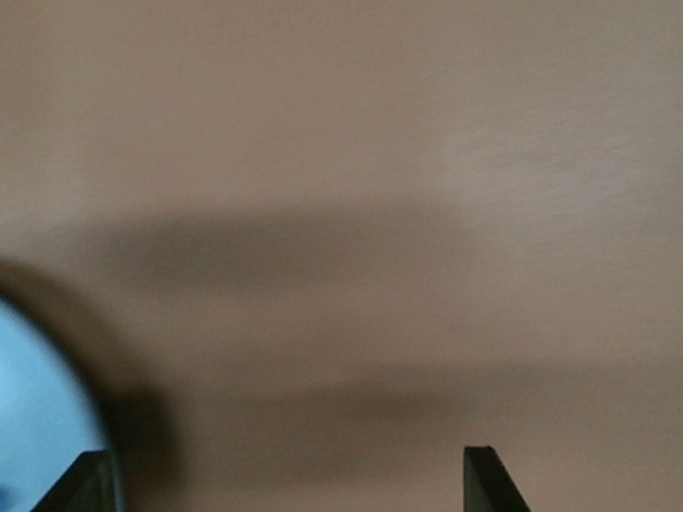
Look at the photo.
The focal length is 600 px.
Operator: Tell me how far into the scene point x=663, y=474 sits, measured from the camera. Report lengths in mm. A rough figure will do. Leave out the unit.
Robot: 218
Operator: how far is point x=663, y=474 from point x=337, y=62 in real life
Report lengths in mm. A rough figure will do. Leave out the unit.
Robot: 192
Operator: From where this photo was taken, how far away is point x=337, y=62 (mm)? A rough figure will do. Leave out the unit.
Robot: 219
